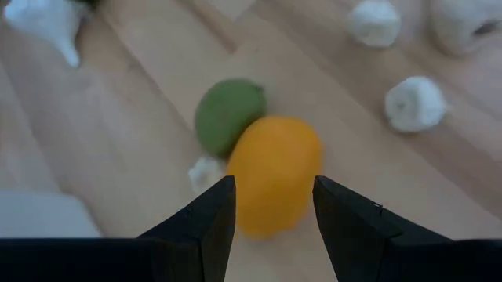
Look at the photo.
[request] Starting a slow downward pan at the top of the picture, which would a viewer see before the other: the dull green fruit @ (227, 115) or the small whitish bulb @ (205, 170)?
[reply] the dull green fruit
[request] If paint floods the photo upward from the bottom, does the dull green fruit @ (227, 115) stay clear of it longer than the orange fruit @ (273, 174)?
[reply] yes
